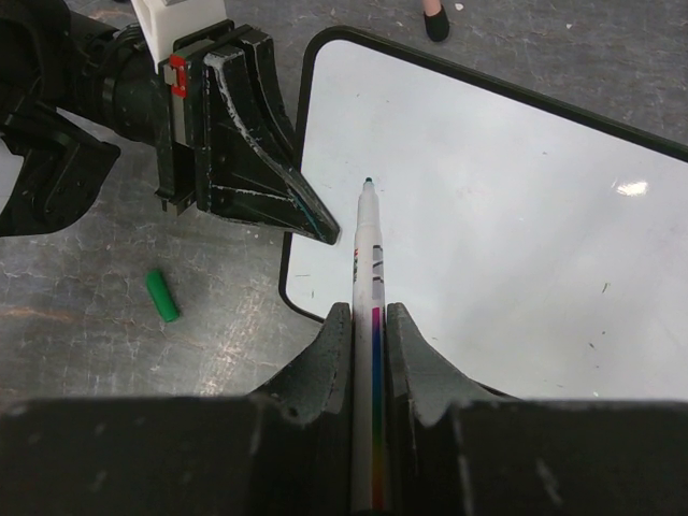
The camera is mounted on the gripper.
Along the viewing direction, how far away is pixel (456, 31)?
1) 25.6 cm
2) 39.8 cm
2
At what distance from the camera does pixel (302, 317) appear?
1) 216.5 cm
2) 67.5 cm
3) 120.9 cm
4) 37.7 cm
4
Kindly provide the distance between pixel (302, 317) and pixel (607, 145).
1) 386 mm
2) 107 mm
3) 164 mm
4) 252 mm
4
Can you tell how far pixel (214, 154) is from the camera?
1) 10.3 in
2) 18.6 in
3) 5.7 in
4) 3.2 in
1
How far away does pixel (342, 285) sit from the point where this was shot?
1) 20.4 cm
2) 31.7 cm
2
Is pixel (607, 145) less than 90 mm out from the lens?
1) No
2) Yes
1
